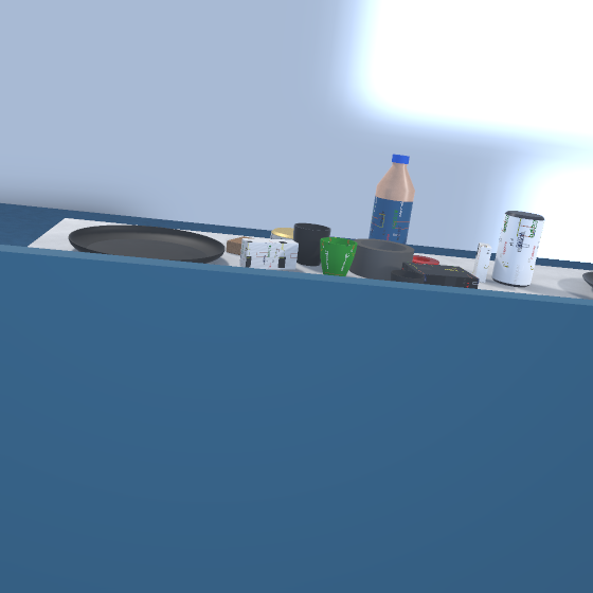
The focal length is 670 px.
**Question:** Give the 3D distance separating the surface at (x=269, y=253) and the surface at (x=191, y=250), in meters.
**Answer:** 0.14 m

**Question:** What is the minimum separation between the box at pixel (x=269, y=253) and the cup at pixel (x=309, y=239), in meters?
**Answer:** 0.02 m

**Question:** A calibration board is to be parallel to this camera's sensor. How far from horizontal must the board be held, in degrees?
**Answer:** 74 degrees

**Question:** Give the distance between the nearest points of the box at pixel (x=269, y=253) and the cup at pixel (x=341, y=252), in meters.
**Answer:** 0.03 m

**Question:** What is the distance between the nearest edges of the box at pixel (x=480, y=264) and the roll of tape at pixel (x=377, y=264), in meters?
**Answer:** 0.12 m

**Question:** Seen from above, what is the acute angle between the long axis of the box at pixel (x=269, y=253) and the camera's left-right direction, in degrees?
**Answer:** 25 degrees

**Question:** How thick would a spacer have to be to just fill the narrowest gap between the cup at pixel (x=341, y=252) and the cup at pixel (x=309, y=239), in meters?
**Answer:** 0.02 m

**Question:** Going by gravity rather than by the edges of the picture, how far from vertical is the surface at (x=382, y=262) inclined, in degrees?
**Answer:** 0 degrees

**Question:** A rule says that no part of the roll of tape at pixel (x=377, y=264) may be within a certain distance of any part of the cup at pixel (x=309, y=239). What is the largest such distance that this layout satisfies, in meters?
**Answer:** 0.04 m

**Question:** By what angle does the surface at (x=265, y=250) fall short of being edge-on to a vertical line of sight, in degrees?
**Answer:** 0 degrees

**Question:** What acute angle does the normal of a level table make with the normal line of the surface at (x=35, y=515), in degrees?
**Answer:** 90 degrees

